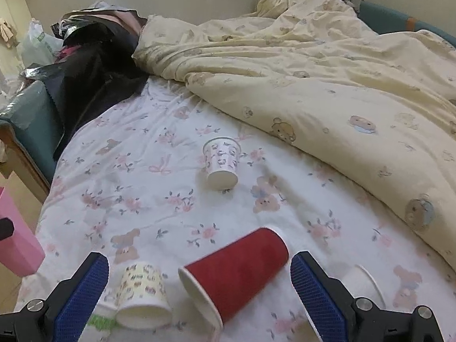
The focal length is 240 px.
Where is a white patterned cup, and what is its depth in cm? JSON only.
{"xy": [221, 152], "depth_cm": 40.5}
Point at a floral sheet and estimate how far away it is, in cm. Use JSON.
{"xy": [129, 197], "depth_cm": 44.6}
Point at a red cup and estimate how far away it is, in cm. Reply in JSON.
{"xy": [227, 279], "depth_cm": 24.1}
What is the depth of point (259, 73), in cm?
53.6
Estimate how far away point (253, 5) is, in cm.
114.4
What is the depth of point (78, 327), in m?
0.079
